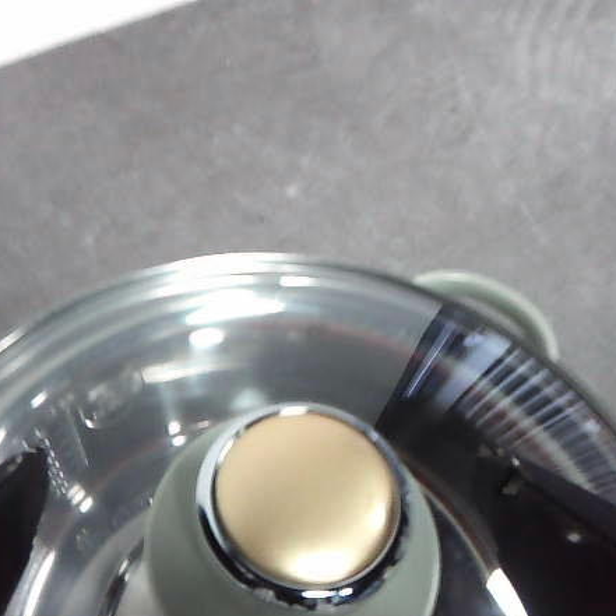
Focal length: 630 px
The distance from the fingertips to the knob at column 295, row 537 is 1.6 cm.
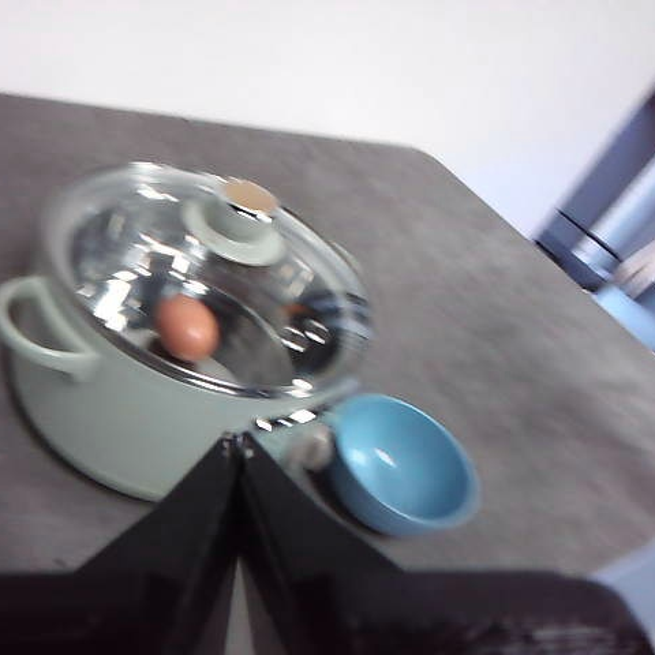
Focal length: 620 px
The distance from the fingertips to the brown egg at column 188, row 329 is 32.2 cm.
